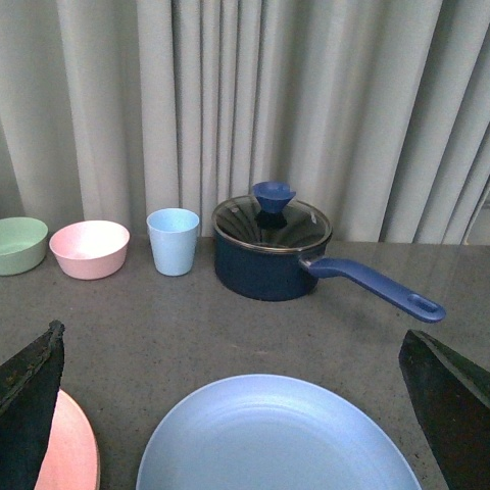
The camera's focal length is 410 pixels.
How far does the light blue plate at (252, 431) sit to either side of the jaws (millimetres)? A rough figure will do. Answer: 45 mm right
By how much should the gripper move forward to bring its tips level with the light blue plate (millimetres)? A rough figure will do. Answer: approx. 166 mm
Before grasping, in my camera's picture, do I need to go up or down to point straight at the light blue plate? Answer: down
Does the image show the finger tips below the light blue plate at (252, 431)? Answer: no
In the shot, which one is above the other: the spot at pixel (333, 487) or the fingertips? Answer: the fingertips
